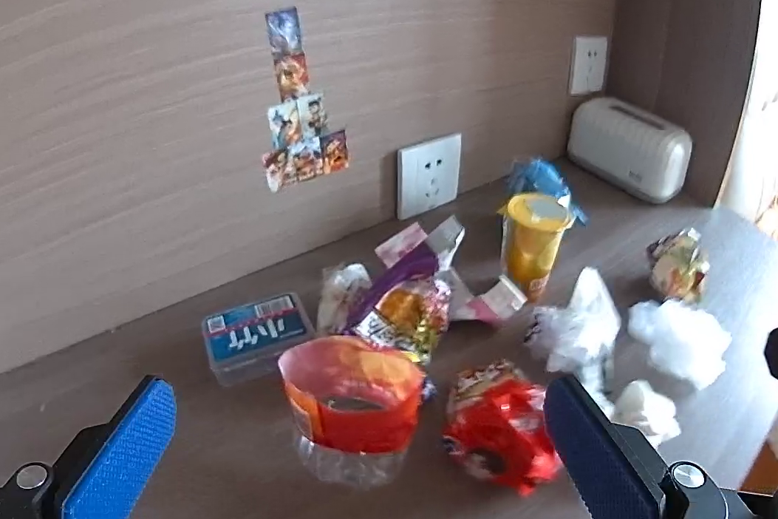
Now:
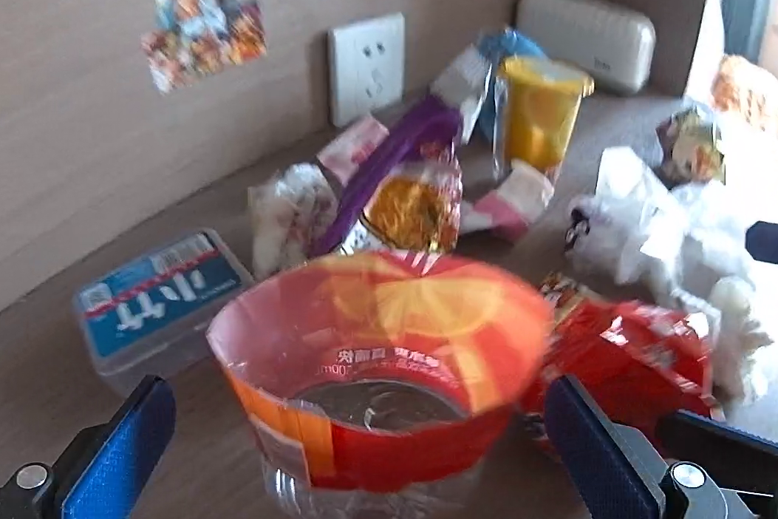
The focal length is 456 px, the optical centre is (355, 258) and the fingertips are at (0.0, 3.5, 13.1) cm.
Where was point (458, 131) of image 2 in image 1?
[437, 267]
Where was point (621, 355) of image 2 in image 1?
[500, 416]
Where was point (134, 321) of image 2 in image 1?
[238, 343]
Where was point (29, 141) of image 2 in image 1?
[180, 214]
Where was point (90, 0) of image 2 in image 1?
[224, 128]
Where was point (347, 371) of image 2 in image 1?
[346, 390]
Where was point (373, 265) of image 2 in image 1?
[356, 343]
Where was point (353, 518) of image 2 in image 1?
[340, 475]
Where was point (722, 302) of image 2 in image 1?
[626, 397]
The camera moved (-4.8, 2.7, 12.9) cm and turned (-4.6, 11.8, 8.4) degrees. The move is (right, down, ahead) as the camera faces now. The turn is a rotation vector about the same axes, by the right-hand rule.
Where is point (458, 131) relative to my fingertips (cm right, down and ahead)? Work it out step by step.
Same point in image 1: (437, 267)
Lens distortion: small
Without the rotation = (437, 267) rotated by (4.6, -11.8, -8.4) degrees = (340, 225)
Disparity in x = 340 − 458 = -118 px
Pixels from centre = 340 − 355 = -15 px
Depth = (focal length × move right − pixels from centre × move ahead) / disparity = (456 × (-4.8) − (-15) × 12.9) / (-118) = (-2188.8 − (-193.5)) / (-118) = -1995.3 / (-118) = 16.9 cm
Right of the camera ≈ 4.0 cm
Down from the camera ≈ -4.9 cm
Offset = (right, down, depth) − fingertips = (4.0, -4.9, 16.9) − (0.0, 3.5, 13.1) = (4.0, -8.4, 3.8) cm
Between the fingers? no
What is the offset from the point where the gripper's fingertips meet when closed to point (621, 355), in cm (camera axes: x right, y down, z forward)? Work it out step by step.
Same point in image 1: (500, 416)
Lens distortion: too large to triangulate
Depth by eye ≈ 13.0 cm
Right of the camera ≈ 8.8 cm
Down from the camera ≈ 3.2 cm
Offset = (right, down, depth) − fingertips = (8.8, 3.2, 13.0) − (0.0, 3.5, 13.1) = (8.8, -0.3, -0.1) cm
Between the fingers? no
